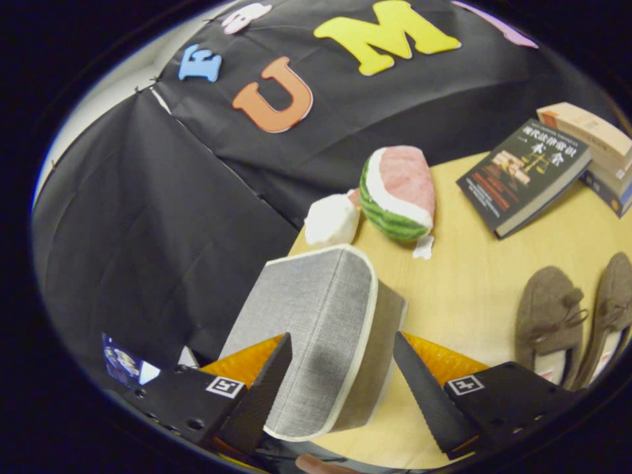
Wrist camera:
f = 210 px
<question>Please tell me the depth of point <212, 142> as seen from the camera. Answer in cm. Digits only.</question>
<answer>85.9</answer>
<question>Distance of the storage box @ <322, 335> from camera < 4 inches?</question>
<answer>No.</answer>
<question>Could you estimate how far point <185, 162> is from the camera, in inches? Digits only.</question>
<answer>32.8</answer>
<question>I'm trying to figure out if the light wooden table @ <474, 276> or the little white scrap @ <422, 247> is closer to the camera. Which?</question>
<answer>light wooden table</answer>
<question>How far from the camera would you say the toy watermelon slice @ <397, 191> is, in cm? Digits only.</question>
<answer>34.2</answer>
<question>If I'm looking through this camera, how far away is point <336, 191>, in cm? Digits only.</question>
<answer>86.0</answer>
